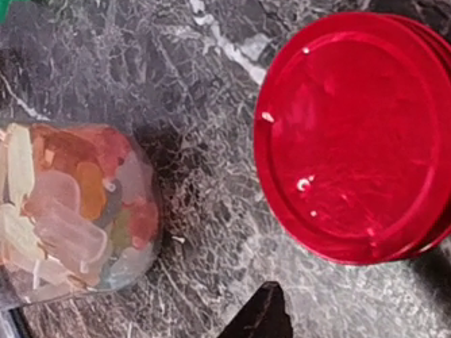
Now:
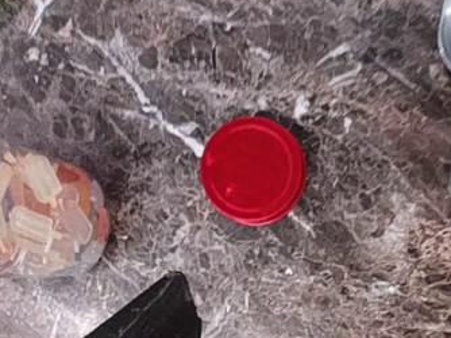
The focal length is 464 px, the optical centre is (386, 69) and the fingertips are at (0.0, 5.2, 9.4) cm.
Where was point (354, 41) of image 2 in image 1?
out of view
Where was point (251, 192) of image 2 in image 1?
[346, 192]
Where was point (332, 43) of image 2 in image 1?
out of view
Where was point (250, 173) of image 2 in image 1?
[345, 147]
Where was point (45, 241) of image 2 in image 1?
[33, 258]
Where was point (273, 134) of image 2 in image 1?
[392, 49]
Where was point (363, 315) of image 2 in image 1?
out of view
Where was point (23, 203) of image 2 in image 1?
[7, 201]
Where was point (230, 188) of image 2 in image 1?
[306, 178]
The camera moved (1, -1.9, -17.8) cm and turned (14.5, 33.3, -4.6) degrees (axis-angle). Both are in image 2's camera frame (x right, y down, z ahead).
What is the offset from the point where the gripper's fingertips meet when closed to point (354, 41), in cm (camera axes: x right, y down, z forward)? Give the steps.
Same point in image 1: out of view, so can't triangulate
Depth by eye ≈ 30.1 cm
Right of the camera = (x - centre x) × depth / focal length = (354 - 386) × 30.1 / 464 = -2.1 cm
Down from the camera = (y - centre y) × depth / focal length = (41 - 69) × 30.1 / 464 = -1.8 cm
From the fingertips = (right, down, depth) - fingertips = (-2.1, -1.8, 30.1) - (0.0, 5.2, 9.4) = (-2.1, -7.0, 20.7) cm
Is that point where the fingertips would close? no
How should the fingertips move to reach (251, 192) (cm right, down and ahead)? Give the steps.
Same point in image 1: (346, 192)
Lens distortion: significant, but it mostly cancels in the depth
With the camera's turn undone = (346, 192) rotated by (-14.5, -33.3, 4.6) degrees = (-34, 376)
Disparity in x = -34 - 251 = -285 px
Pixels from centre = -34 - 386 = -420 px
Depth = (focal length × move right - pixels from centre × move ahead) / disparity = (464 × 1 - (-420) × (-17.8)) / (-285) = (464 - 7476) / (-285) = -7012 / (-285) = 24.6 cm
Right of the camera ≈ -7.6 cm
Down from the camera ≈ 6.9 cm
From the fingertips = (right, down, depth) - fingertips = (-7.6, 6.9, 24.6) - (0.0, 5.2, 9.4) = (-7.6, 1.7, 15.2) cm
Is that point where the fingertips would close? no
